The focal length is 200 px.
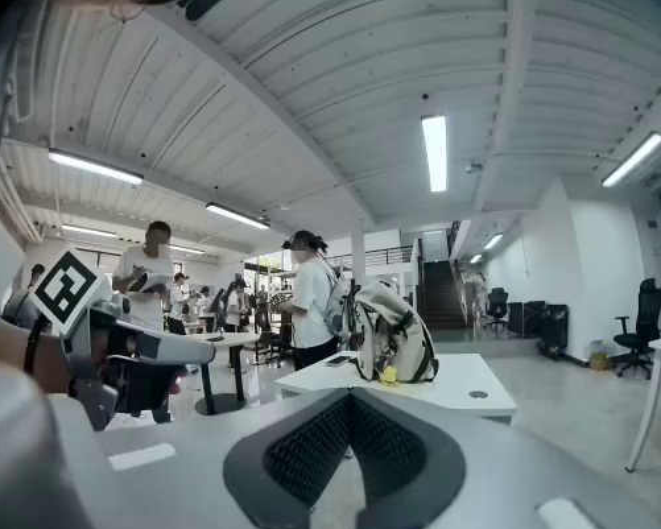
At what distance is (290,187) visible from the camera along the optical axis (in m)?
2.936

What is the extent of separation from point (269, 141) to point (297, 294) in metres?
1.841

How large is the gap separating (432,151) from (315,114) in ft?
3.817

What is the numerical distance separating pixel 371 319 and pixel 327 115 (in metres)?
1.994

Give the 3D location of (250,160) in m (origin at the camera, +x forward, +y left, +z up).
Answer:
(2.309, 1.007, 1.302)

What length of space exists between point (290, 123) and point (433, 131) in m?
1.298

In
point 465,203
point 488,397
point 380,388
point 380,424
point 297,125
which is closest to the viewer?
point 380,424

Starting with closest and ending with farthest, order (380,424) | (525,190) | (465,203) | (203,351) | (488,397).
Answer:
(380,424)
(203,351)
(488,397)
(525,190)
(465,203)

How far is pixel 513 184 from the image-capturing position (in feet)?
7.548

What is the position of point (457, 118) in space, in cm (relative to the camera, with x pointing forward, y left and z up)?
(158.1, -123.7, 155.7)

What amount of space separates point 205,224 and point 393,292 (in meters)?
4.206

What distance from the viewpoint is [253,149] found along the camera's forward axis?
2.149 metres

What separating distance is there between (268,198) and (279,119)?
1.659m

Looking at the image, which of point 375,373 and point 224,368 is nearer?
point 375,373

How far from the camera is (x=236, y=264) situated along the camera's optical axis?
15.356 feet

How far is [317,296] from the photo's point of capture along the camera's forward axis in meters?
1.223

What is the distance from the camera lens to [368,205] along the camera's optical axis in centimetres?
352.6

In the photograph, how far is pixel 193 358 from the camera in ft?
0.529

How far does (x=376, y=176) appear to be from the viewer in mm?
2550

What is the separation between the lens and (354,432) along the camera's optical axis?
0.273ft

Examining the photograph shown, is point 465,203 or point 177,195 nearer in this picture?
point 177,195

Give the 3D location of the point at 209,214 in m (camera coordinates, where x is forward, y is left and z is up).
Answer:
(3.372, 2.208, 0.944)

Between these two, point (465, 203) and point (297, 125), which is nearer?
point (297, 125)
